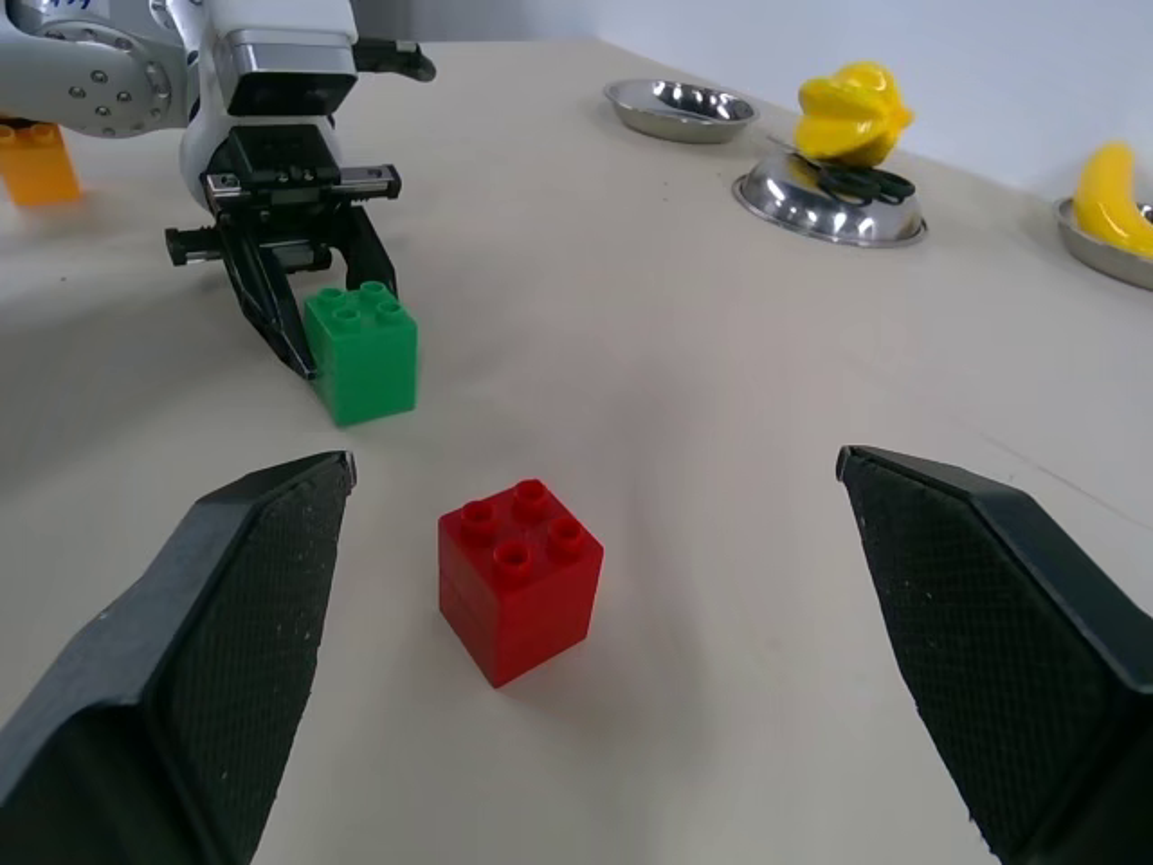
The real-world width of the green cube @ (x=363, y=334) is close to 4 cm.
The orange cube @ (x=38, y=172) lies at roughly 37 cm from the camera.
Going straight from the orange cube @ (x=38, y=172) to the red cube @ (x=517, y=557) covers 36 cm.
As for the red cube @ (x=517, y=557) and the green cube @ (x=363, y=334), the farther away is the green cube.
